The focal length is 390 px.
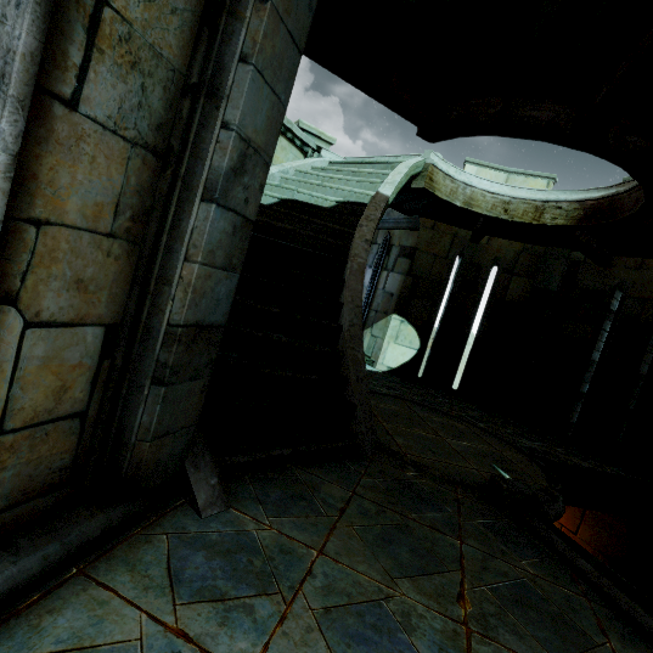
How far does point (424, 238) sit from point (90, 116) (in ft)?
30.5

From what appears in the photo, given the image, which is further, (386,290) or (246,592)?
(386,290)

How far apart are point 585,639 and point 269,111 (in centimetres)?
383

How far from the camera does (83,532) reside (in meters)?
1.95

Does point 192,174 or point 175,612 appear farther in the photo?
point 192,174

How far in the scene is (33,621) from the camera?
160 cm

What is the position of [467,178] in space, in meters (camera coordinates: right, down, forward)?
(2.66, -2.79, 7.25)

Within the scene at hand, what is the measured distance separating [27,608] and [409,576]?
2.05 meters

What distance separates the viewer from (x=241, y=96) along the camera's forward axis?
82.1 inches

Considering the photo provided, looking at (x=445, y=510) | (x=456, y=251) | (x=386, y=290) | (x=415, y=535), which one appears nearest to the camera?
(x=415, y=535)

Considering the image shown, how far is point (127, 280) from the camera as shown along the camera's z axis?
200cm

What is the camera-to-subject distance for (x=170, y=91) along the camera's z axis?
189cm

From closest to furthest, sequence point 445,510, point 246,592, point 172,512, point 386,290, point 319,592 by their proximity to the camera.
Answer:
point 246,592, point 319,592, point 172,512, point 445,510, point 386,290

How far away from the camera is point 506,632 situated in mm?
2308

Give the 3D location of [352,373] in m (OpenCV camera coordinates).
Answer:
(0.31, 0.57, 4.69)

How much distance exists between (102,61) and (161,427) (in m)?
1.82

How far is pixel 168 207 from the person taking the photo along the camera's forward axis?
2086 mm

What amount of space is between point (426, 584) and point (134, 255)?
104 inches

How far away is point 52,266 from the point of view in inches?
64.0

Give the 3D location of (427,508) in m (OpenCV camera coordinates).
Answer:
(0.92, 1.66, 3.54)

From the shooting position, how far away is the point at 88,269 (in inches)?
70.0

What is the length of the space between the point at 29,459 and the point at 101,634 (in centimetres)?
81

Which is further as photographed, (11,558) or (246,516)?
(246,516)
